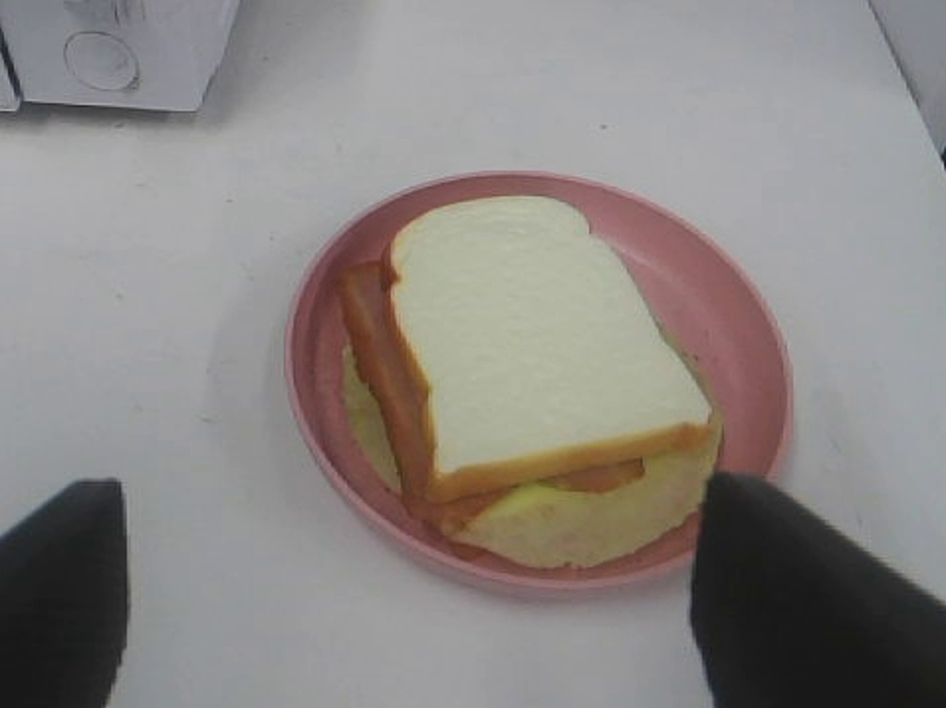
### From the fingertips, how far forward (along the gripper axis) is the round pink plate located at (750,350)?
~0.284 metres.

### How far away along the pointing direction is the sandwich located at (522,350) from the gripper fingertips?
~0.245 metres.

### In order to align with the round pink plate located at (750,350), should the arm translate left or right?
Right.

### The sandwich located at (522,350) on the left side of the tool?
No.

